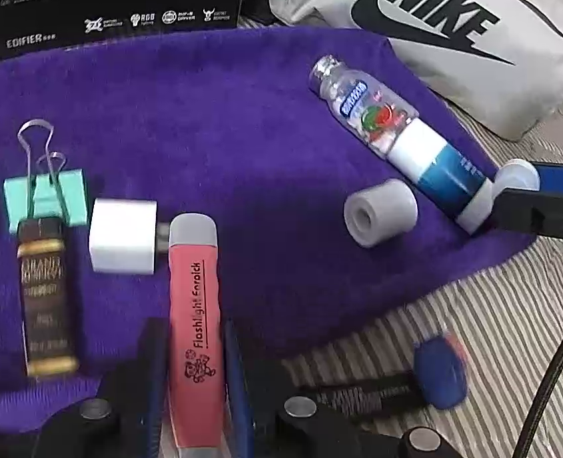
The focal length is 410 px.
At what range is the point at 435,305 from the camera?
221 millimetres

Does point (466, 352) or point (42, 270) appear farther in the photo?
point (466, 352)

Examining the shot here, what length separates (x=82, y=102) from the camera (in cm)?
22.6

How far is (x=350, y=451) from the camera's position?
0.067 metres

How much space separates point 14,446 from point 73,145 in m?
0.192

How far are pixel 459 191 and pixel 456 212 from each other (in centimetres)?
1.4

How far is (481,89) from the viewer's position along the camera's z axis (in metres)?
0.320

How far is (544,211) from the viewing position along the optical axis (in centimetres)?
14.7

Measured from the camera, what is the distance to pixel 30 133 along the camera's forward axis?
0.205m

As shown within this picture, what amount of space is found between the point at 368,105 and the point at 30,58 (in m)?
0.221

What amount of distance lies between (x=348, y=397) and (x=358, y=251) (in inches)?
3.35

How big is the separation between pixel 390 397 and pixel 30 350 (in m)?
0.157

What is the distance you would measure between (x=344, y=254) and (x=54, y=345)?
15.0 cm

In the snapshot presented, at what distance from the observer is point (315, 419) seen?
76 millimetres

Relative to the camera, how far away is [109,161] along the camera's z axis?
213mm

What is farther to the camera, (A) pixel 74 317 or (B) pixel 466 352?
(B) pixel 466 352

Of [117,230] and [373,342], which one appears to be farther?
[373,342]

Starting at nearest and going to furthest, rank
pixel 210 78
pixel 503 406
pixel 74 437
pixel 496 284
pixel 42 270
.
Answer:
pixel 74 437 → pixel 42 270 → pixel 503 406 → pixel 496 284 → pixel 210 78

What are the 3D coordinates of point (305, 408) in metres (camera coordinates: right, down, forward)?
(0.006, 0.037, 0.080)

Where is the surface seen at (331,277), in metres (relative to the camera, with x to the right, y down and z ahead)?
(0.026, 0.025, 0.209)

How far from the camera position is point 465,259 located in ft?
0.650

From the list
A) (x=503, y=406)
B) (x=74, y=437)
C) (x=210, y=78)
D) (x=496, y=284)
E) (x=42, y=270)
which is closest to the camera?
(x=74, y=437)

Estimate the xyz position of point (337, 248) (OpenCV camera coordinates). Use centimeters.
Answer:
(3.0, 1.0, 22.0)
